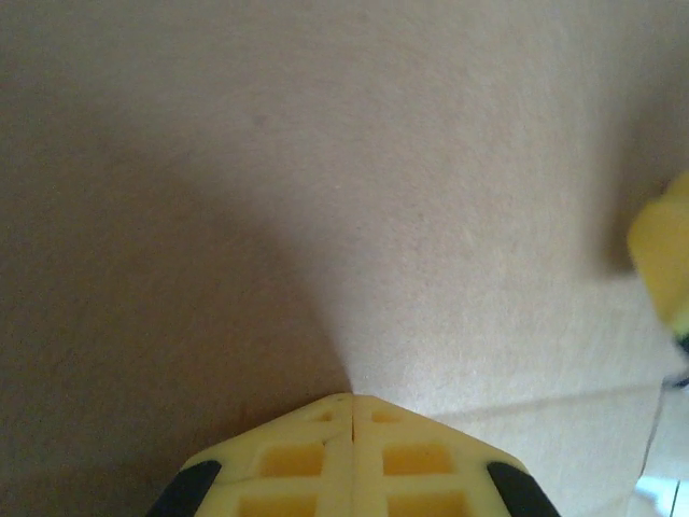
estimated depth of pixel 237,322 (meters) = 0.079
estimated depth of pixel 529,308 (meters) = 0.128
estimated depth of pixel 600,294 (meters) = 0.149
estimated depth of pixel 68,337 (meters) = 0.065
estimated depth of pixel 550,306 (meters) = 0.134
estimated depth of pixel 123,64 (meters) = 0.062
